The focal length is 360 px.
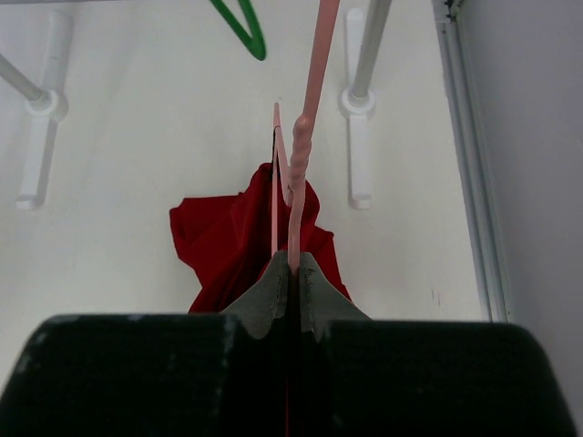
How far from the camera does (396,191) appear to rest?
1.948ft

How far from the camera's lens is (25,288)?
0.549 m

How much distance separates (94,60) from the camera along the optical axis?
65.8 cm

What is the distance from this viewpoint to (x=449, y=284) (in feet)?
1.823

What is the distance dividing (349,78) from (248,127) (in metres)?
0.202

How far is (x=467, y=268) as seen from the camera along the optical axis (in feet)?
1.847

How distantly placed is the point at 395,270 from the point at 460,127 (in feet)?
0.961

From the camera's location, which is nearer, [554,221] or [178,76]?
[554,221]

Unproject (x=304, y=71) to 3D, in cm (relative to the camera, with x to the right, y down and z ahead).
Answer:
(1.3, -27.7, 65.6)

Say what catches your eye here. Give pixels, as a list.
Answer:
- skirt (239, 238)

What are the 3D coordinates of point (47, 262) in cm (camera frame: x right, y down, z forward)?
(-39.6, 6.5, 55.8)

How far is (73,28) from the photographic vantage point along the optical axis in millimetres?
675

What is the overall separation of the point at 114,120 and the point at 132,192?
144 mm

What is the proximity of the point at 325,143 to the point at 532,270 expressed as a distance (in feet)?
1.234

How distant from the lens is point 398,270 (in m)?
0.561

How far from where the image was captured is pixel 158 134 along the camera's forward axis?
0.620m

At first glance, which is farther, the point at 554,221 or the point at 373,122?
the point at 373,122
